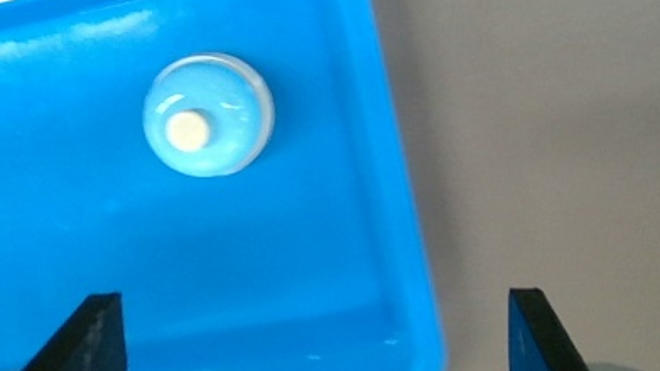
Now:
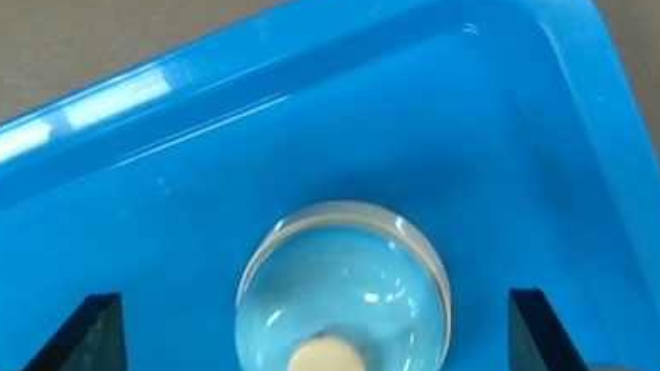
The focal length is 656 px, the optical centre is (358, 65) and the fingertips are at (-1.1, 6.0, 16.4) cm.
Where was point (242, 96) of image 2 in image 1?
out of view
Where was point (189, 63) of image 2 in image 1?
out of view
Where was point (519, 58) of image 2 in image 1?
out of view
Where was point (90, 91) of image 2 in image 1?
out of view
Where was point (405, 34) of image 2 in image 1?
out of view
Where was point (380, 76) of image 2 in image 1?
out of view
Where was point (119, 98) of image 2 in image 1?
out of view
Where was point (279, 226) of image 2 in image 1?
[182, 58]
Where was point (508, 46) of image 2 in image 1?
out of view
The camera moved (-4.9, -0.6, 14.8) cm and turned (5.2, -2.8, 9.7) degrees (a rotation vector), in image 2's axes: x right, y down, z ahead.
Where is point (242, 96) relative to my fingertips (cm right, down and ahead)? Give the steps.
Same point in image 1: out of view, so can't triangulate
Depth ≈ 18.8 cm
Right of the camera = (x − centre x) × depth / focal length = (242 − 358) × 18.8 / 656 = -3.3 cm
Down from the camera = (y − centre y) × depth / focal length = (96 − 65) × 18.8 / 656 = 0.9 cm
Offset = (right, down, depth) − fingertips = (-3.3, 0.9, 18.8) − (-1.1, 6.0, 16.4) = (-2.2, -5.1, 2.4) cm
Between the fingers? no
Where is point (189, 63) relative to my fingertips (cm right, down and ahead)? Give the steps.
Same point in image 1: out of view, so can't triangulate
Depth ≈ 17.0 cm
Right of the camera = (x − centre x) × depth / focal length = (189 − 358) × 17.0 / 656 = -4.4 cm
Down from the camera = (y − centre y) × depth / focal length = (63 − 65) × 17.0 / 656 = -0.1 cm
Offset = (right, down, depth) − fingertips = (-4.4, -0.1, 17.0) − (-1.1, 6.0, 16.4) = (-3.3, -6.1, 0.6) cm
Between the fingers? no
